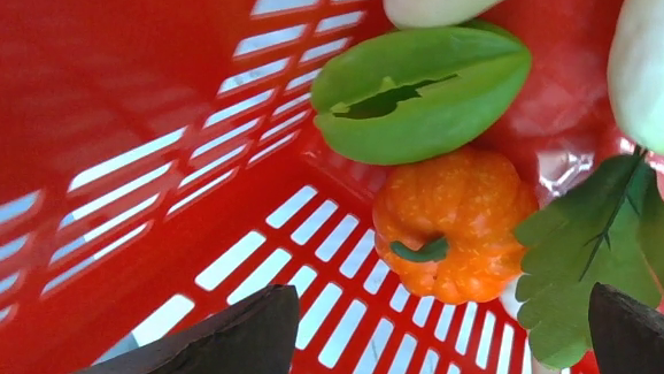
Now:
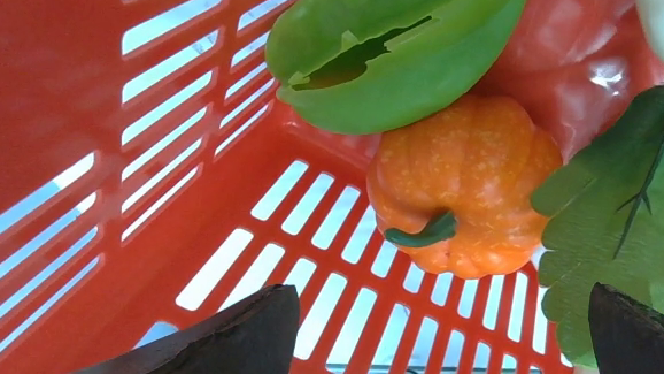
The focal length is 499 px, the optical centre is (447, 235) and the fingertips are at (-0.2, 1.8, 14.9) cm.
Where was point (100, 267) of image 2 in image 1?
[124, 246]
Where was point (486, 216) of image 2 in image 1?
[474, 243]
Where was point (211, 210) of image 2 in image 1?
[234, 210]
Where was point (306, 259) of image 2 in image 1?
[308, 267]
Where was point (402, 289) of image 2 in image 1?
[389, 306]
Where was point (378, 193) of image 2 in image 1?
[384, 215]
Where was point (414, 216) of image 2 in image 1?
[412, 238]
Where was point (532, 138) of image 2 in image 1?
[518, 186]
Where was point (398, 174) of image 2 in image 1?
[405, 199]
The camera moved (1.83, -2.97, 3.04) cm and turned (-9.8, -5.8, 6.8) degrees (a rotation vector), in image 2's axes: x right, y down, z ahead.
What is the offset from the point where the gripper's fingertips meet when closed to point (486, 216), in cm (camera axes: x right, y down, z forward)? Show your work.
In image 1: (474, 243)
Lens distortion: small
With the camera's turn undone = (474, 243) rotated by (9.8, 5.8, -6.8) degrees = (521, 150)
Disparity in y = 150 - 216 = -66 px
Pixels from centre = 150 - 235 = -85 px
Depth = (focal length * move down - pixels from centre * move ahead) / disparity = (499 * (-2.97) - (-85) * 3.04) / (-66) = (-1482.03 - (-258.4)) / (-66) = -1223.63 / (-66) = 18.5 cm
Right of the camera = (x - centre x) * depth / focal length = (486 - 447) * 18.5 / 499 = 1.4 cm
Down from the camera = (y - centre y) * depth / focal length = (216 - 235) * 18.5 / 499 = -0.7 cm
Offset = (right, down, depth) - fingertips = (1.4, -0.7, 18.5) - (-0.2, 1.8, 14.9) = (1.6, -2.5, 3.6) cm
Is that point where the fingertips would close? no
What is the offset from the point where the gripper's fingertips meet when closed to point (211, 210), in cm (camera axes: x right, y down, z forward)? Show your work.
In image 1: (234, 210)
Lens distortion: small
With the camera's turn undone = (234, 210) rotated by (9.8, 5.8, -6.8) degrees = (282, 148)
Disparity in x = 282 - 211 = 71 px
Pixels from centre = 282 - 447 = -165 px
Depth = (focal length * move right - pixels from centre * move ahead) / disparity = (499 * 1.83 - (-165) * 3.04) / 71 = (913.17 - (-501.6)) / 71 = 1414.77 / 71 = 19.9 cm
Right of the camera = (x - centre x) * depth / focal length = (211 - 447) * 19.9 / 499 = -9.4 cm
Down from the camera = (y - centre y) * depth / focal length = (210 - 235) * 19.9 / 499 = -1.0 cm
Offset = (right, down, depth) - fingertips = (-9.4, -1.0, 19.9) - (-0.2, 1.8, 14.9) = (-9.2, -2.8, 5.0) cm
Is that point where the fingertips would close? no
